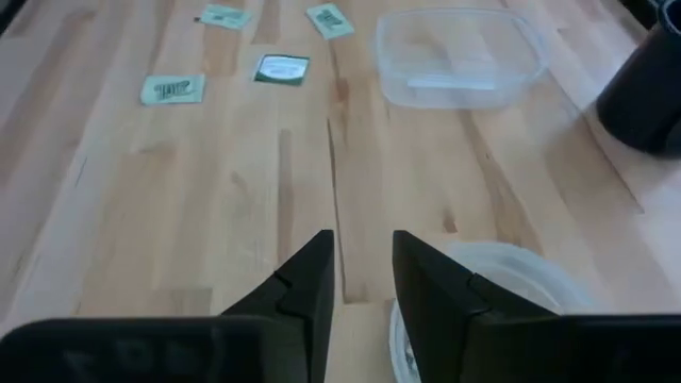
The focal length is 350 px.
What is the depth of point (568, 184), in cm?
27.2
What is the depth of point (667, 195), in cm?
26.5
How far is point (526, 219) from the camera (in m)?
0.26
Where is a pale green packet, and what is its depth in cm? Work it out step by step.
Pixel: (166, 89)
Edge pixels: (141, 90), (203, 89)
Size in the image = √((203 − 141)² + (90 − 89)²) = 62 px
Actual size ≈ 6.2 cm
Distance = focal length × actual size / size in the image = 350 × 6.2 / 62 = 35.0 cm
